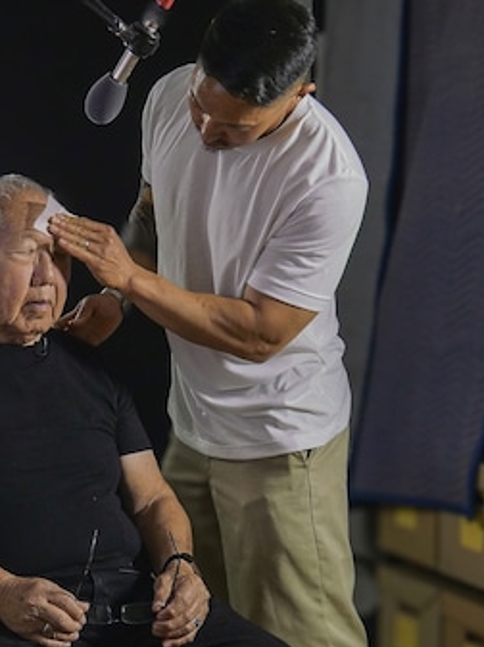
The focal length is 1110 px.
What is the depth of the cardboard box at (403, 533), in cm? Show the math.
Opposite edges: (376, 537), (438, 537)
Physical size ≈ 15.7 cm
Apparent size = 438 - 376 = 62 px
Distance from the camera = focal length * physical size / apparent size = 1110 * 15.7 / 62 = 281.1 cm
